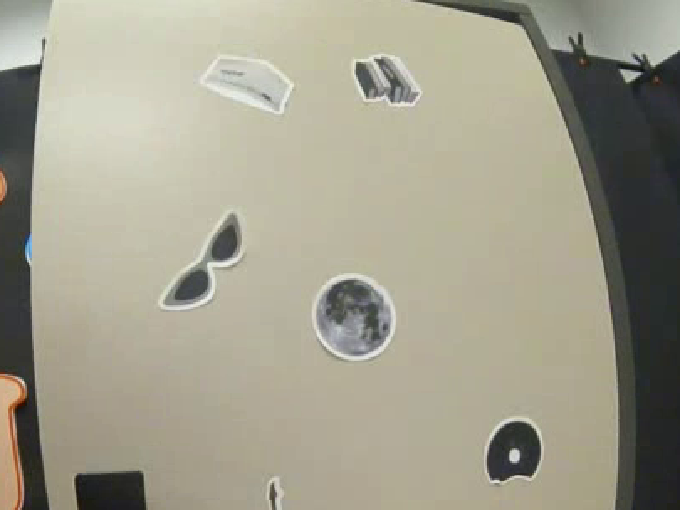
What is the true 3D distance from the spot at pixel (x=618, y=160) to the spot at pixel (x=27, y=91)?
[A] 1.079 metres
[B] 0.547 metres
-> A
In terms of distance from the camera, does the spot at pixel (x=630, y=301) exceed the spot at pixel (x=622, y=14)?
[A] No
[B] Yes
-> A
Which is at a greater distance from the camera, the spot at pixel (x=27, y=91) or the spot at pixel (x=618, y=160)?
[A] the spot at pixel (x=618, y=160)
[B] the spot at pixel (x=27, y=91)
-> A
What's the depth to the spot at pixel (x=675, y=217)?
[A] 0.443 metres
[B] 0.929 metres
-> B
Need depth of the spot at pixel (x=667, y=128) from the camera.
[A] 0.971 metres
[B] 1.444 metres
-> A
